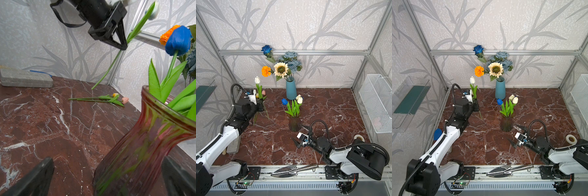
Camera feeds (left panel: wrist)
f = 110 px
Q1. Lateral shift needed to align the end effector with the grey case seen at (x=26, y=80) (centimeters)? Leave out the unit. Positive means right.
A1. -28.7

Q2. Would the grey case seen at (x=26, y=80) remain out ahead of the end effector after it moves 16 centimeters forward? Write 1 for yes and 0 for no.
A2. 1

